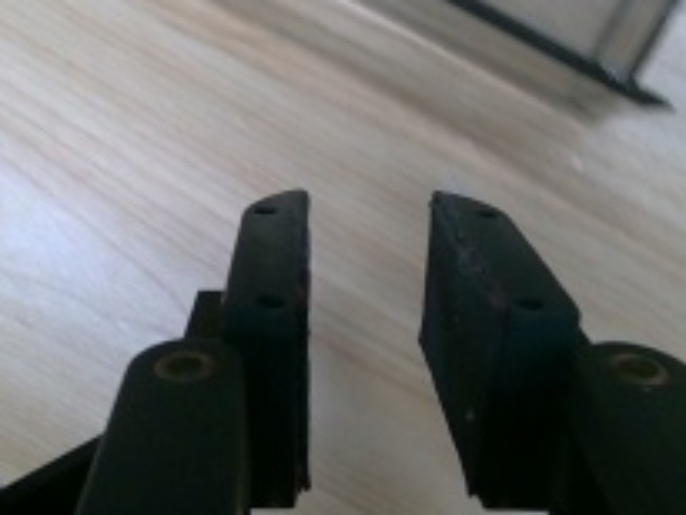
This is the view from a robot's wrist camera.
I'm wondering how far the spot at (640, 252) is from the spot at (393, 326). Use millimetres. roughly 46 millimetres
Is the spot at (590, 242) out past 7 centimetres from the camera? yes
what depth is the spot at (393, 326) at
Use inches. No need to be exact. Around 5 inches.
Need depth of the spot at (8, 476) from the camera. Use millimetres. The camera is 143 millimetres from the spot at (8, 476).
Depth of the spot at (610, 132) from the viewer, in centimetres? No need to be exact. It's about 13 centimetres away.
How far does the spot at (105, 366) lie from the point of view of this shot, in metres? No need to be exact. About 0.14 metres from the camera.
